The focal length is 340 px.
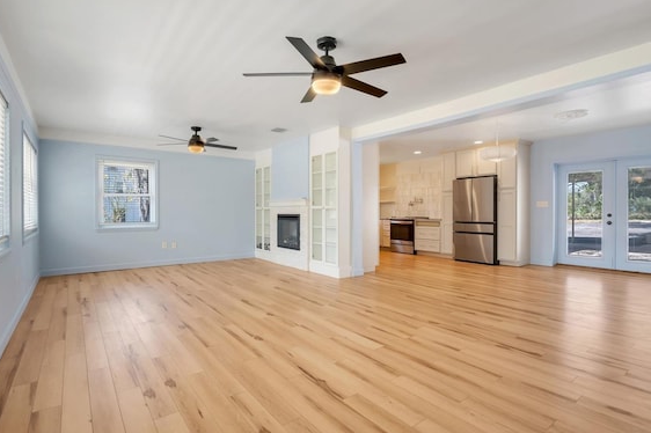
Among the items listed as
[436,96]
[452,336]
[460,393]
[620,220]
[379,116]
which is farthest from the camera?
[620,220]

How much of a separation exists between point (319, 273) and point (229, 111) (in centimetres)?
305

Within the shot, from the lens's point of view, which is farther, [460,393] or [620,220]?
[620,220]

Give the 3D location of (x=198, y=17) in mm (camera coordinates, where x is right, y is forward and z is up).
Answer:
(-916, 2504, 1443)

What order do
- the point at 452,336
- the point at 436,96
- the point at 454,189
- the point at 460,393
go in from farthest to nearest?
the point at 454,189 → the point at 436,96 → the point at 452,336 → the point at 460,393

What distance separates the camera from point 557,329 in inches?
123

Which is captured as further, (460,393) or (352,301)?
(352,301)

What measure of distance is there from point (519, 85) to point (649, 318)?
109 inches

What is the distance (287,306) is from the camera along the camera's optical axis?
4.00 m

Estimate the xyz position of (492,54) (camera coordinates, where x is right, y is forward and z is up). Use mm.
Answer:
(1492, 2984, 1439)

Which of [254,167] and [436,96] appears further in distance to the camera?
[254,167]

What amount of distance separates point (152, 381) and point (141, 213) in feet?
18.3

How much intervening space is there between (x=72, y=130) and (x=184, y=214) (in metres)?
2.41

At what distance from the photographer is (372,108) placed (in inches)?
182

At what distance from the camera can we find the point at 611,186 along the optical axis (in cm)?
626

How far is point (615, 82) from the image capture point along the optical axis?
302 cm

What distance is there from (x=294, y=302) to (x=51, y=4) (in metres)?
3.41

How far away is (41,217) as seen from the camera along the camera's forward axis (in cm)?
592

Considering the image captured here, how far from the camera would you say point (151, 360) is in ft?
8.45

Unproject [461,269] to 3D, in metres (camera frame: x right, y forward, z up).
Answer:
(2.65, 6.55, -1.02)

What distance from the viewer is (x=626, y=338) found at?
2896 millimetres

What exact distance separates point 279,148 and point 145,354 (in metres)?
5.23

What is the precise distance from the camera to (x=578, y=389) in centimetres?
207
